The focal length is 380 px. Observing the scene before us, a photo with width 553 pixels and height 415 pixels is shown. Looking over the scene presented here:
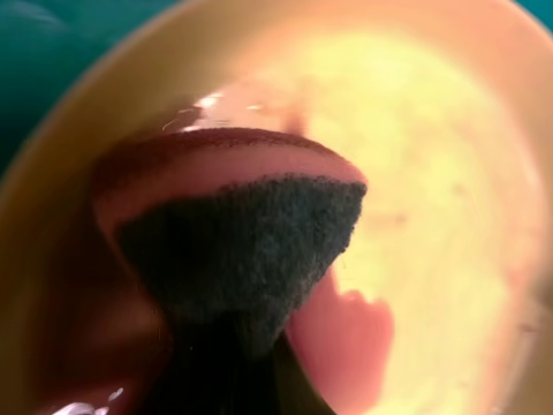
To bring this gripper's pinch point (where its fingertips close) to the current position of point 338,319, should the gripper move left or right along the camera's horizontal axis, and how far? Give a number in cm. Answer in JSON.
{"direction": "right", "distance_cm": 2.6}

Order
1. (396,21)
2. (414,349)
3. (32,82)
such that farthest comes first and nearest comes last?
(414,349)
(396,21)
(32,82)

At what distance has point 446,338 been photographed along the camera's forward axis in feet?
0.426

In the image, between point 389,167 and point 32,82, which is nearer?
point 32,82

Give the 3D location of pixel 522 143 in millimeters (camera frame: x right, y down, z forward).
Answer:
(82, -21, 130)

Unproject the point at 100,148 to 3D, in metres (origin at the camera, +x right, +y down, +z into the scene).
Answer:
(-0.039, -0.013, 0.081)

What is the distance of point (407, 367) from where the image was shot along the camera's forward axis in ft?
0.409

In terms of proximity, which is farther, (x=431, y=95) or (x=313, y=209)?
(x=431, y=95)

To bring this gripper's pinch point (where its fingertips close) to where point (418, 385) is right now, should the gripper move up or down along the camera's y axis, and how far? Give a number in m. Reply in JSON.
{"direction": "down", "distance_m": 0.026}

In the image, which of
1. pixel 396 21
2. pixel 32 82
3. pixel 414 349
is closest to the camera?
pixel 32 82

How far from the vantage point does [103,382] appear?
0.289 feet

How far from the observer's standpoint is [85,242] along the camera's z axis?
0.083m

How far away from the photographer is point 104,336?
3.43 inches

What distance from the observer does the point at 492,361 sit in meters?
0.142

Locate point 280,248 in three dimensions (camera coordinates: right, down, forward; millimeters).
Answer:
(1, 9, 80)

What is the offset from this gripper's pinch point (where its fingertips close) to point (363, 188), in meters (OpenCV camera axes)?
(0.031, -0.039, 0.009)

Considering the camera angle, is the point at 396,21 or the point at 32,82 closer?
the point at 32,82

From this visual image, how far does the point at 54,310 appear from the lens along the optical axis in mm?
83

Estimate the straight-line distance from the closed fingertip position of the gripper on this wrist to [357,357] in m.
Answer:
0.041

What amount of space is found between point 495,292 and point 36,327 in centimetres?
14.4

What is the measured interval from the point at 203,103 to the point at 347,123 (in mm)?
39

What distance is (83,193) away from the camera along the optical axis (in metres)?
0.081

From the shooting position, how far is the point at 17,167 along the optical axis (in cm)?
7.5

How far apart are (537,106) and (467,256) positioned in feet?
0.177

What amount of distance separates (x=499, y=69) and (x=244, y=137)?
0.087 metres

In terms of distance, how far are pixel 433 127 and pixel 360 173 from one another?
0.029 metres
